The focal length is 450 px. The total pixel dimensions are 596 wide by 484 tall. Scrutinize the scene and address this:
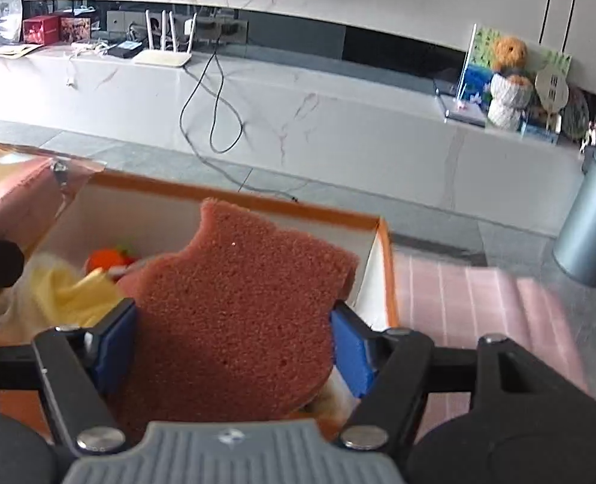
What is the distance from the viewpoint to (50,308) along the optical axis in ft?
0.948

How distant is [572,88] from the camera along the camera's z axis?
1346 mm

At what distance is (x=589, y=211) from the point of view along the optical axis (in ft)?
3.876

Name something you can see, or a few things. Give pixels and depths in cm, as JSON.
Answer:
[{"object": "yellow cloth", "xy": [67, 284], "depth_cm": 31.7}, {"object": "orange soft toy", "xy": [109, 257], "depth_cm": 41.2}, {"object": "reddish-brown sponge", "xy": [235, 302], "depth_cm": 13.1}]

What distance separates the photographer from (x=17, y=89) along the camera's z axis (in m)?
1.488

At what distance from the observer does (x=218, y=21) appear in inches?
57.90

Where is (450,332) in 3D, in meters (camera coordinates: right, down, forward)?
(0.164, 0.097, 0.456)

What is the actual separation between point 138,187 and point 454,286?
1.222 ft

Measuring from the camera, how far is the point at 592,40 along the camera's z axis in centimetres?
124.0

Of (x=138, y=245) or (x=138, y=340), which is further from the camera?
(x=138, y=245)

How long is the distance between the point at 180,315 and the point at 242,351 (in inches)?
0.82

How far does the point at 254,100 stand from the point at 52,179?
128.4cm

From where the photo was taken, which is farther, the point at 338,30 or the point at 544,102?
the point at 338,30

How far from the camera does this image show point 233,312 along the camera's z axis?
0.130 m

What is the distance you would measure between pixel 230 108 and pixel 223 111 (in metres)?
0.028

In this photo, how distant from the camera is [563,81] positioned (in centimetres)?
131.2

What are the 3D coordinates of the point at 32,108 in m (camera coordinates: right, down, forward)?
(-1.059, -0.531, 1.527)
